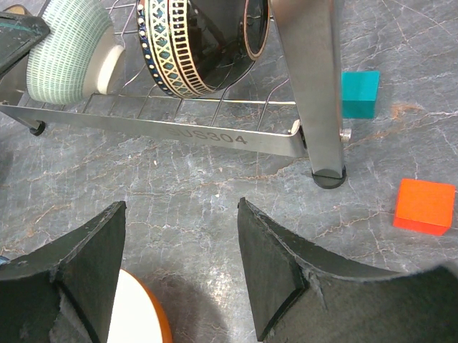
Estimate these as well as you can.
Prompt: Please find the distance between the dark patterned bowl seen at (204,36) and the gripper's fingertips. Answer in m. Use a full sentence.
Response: The gap between the jaw tips and the dark patterned bowl seen at (204,36) is about 0.108 meters.

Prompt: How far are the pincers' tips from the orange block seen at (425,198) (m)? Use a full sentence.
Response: From the end effector fingertips to the orange block seen at (425,198) it is 0.143 meters.

